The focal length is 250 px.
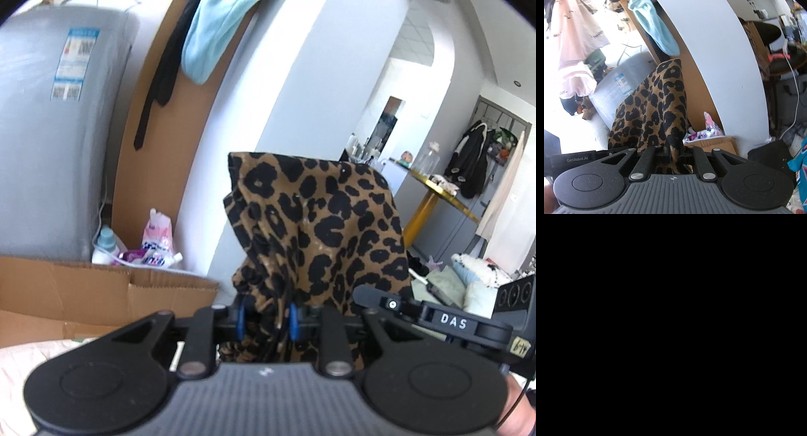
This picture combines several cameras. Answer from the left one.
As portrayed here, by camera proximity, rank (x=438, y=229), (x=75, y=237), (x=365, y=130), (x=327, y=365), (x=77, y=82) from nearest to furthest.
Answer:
(x=327, y=365), (x=77, y=82), (x=75, y=237), (x=438, y=229), (x=365, y=130)

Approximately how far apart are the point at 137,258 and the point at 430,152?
3.910ft

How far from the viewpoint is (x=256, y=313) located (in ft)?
0.39

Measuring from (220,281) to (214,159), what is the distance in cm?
30.1

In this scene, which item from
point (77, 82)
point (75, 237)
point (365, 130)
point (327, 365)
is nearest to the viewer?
point (327, 365)

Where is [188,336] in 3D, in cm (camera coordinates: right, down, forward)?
(-2.6, 3.4, 7.5)

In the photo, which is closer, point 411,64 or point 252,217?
point 252,217

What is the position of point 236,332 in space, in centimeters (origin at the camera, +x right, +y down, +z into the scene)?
(-1.2, 4.0, 9.5)

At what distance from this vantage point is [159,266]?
58.0 cm

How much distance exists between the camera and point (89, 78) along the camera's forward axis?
13.55 inches

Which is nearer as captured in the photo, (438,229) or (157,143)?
(157,143)

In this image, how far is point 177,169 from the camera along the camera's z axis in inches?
27.86

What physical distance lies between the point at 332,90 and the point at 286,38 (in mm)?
142

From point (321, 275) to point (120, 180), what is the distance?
748 millimetres

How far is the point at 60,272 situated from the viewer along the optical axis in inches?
16.85

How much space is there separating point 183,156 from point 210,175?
177 millimetres

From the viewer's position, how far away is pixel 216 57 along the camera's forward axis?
482mm

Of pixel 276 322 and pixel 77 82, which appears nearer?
pixel 276 322

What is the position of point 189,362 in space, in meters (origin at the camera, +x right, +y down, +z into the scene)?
(-0.021, 0.036, 0.061)

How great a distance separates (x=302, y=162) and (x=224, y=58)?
61.7 centimetres

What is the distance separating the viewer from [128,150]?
25.00 inches

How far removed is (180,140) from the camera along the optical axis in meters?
0.66

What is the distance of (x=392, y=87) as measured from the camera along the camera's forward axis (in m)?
2.17
